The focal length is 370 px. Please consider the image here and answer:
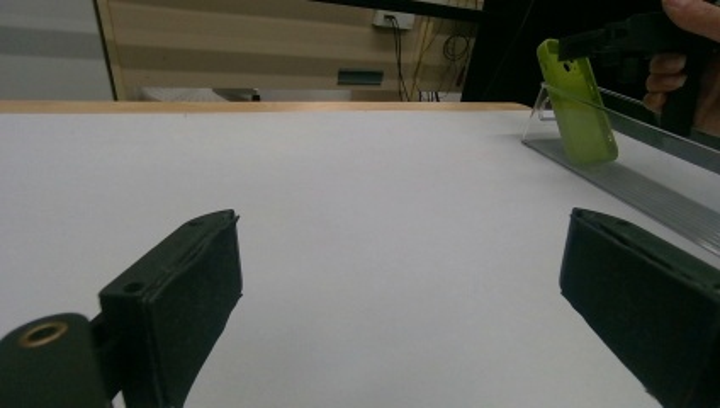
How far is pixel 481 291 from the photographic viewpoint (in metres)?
0.22

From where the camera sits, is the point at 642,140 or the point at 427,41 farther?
the point at 427,41

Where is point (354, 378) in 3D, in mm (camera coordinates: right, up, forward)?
(-2, -75, 158)

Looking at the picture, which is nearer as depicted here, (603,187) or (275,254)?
(275,254)

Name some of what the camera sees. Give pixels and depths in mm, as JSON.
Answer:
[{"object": "stand", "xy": [654, 189], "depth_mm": 338}, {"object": "case", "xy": [579, 106], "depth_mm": 389}]

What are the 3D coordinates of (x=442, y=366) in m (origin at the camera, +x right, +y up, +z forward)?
(0.038, -0.075, 0.169)

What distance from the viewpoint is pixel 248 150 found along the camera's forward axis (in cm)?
32.5

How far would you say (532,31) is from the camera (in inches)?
51.28

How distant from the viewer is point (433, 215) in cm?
28.1

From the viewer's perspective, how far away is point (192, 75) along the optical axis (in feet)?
4.30

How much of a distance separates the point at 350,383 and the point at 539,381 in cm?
8.9

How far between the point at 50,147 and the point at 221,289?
0.951 ft

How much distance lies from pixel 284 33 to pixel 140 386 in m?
1.47

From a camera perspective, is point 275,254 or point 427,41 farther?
point 427,41

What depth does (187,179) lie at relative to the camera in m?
0.27

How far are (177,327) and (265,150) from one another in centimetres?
28.0

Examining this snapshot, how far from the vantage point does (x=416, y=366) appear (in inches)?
6.58

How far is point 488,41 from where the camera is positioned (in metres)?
1.42
